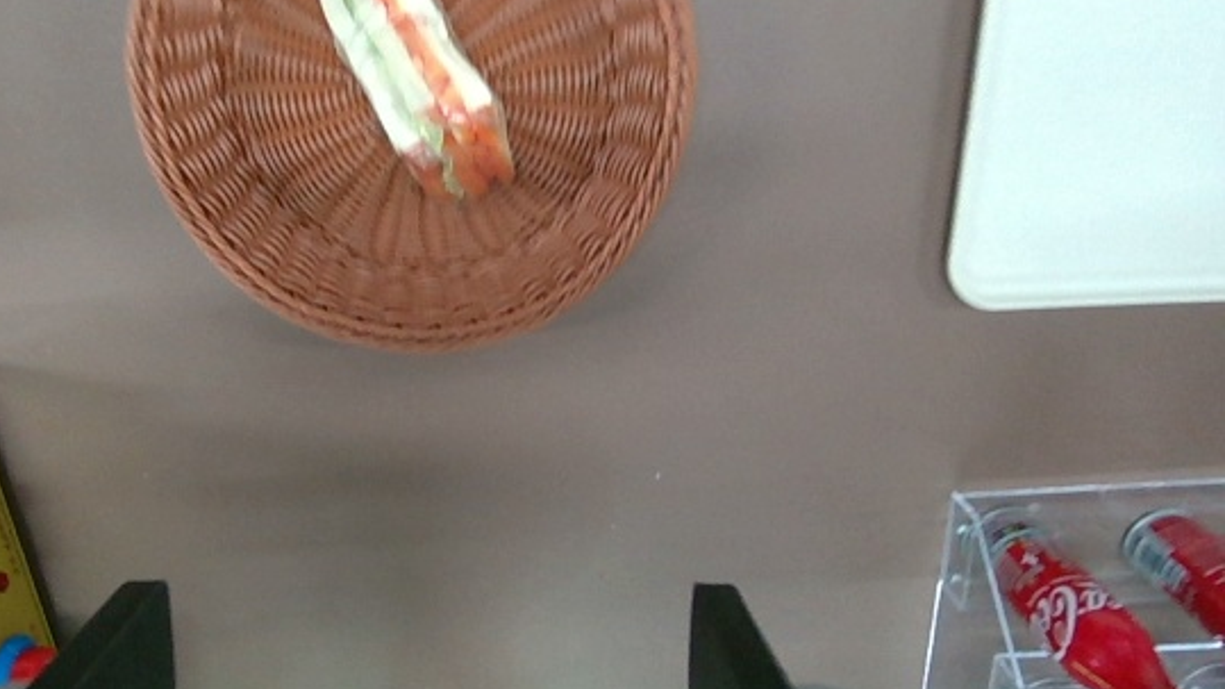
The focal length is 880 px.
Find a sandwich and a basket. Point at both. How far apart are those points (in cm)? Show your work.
Sandwich: pixel (412, 57), depth ≈ 40.8 cm
Basket: pixel (226, 167), depth ≈ 50.3 cm
Offset in the image plane ≈ 12.1 cm
Depth offset = 50.3 − 40.8 = 9.5 cm
Distance = √(offset in the image plane² + depth offset²) = √(12.1² + 9.5²) = 15.4 cm
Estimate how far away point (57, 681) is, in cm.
11.6
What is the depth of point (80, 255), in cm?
54.3
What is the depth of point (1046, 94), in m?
0.506
